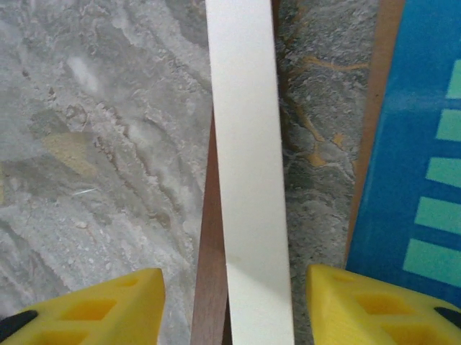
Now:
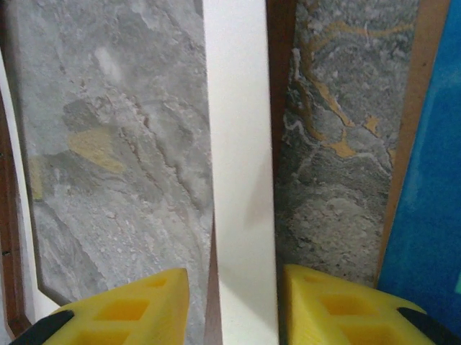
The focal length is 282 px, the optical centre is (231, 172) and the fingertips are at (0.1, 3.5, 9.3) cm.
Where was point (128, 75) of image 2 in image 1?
[107, 86]
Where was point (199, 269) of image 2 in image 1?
[181, 272]
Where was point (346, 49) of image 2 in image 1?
[317, 78]
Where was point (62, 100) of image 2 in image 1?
[24, 106]
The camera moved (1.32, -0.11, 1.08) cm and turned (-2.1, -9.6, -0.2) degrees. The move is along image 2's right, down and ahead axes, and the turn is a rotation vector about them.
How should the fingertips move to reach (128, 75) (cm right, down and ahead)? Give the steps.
Match in image 1: (107, 86)
Lens distortion: small
With the camera's turn undone = (107, 86) rotated by (2.1, 9.6, 0.2) degrees = (159, 79)
Parallax in x = 159 - 128 = 31 px
Pixels from centre = 159 - 231 = -72 px
Depth = (focal length · move right - pixels from centre · move ahead) / parallax = (282 · 1.32 - (-72) · 1.08) / 31 = (372.24 - (-77.76)) / 31 = 450 / 31 = 14.5 cm
Right of the camera = (x - centre x) · depth / focal length = (128 - 231) · 14.5 / 282 = -5.3 cm
Down from the camera = (y - centre y) · depth / focal length = (75 - 172) · 14.5 / 282 = -5.0 cm
From the fingertips = (right, down, depth) - fingertips = (-5.3, -5.0, 14.5) - (0.1, 3.5, 9.3) = (-5.4, -8.5, 5.2) cm
Between the fingers? no
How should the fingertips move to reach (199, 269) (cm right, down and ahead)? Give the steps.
Match in image 1: (181, 272)
Lens distortion: small
With the camera's turn undone = (181, 272) rotated by (2.1, 9.6, 0.2) degrees = (229, 259)
Parallax in x = 229 - 199 = 30 px
Pixels from centre = 229 - 231 = -2 px
Depth = (focal length · move right - pixels from centre · move ahead) / parallax = (282 · 1.32 - (-2) · 1.08) / 30 = (372.24 - (-2.16)) / 30 = 374.4 / 30 = 12.5 cm
Right of the camera = (x - centre x) · depth / focal length = (199 - 231) · 12.5 / 282 = -1.4 cm
Down from the camera = (y - centre y) · depth / focal length = (269 - 172) · 12.5 / 282 = 4.3 cm
From the fingertips = (right, down, depth) - fingertips = (-1.4, 4.3, 12.5) - (0.1, 3.5, 9.3) = (-1.5, 0.8, 3.2) cm
Between the fingers? no
